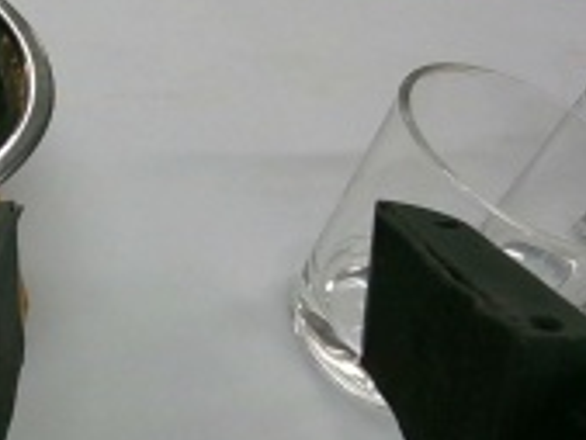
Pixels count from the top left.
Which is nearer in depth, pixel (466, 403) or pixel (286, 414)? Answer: Pixel (466, 403) is in front.
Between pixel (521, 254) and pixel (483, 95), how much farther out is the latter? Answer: by 48mm
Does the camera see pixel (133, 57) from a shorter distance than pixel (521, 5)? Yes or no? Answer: yes
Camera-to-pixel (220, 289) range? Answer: About 250mm.
